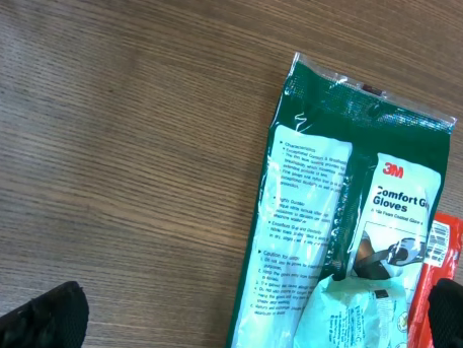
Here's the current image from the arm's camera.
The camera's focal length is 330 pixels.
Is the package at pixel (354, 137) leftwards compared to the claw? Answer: nope
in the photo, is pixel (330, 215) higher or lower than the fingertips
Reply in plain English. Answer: In the photo, pixel (330, 215) appears higher than the fingertips.
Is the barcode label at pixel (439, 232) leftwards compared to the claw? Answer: nope
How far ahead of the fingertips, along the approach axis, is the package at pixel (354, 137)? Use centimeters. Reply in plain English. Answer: Only counting the approach direction, the package at pixel (354, 137) is forward of the fingertip plane by 13.4 centimeters.
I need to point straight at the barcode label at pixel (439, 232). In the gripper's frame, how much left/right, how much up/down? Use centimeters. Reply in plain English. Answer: The sideways and vertical offset from the gripper's axis to the barcode label at pixel (439, 232) is 13.0 centimeters to the right and 6.5 centimeters down.
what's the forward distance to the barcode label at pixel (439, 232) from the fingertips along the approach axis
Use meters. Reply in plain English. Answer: Along where the gripper points, the separation between its tips and the barcode label at pixel (439, 232) is 0.128 meters.
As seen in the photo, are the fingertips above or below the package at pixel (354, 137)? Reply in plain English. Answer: In the photo, the fingertips are below the package at pixel (354, 137).
